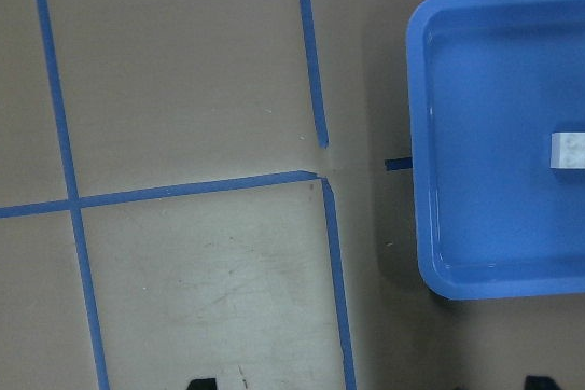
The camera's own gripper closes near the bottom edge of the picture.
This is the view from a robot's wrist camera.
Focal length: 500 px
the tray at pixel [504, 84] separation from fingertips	0.37 m.
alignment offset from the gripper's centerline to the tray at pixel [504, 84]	0.14 m right / 0.13 m up.
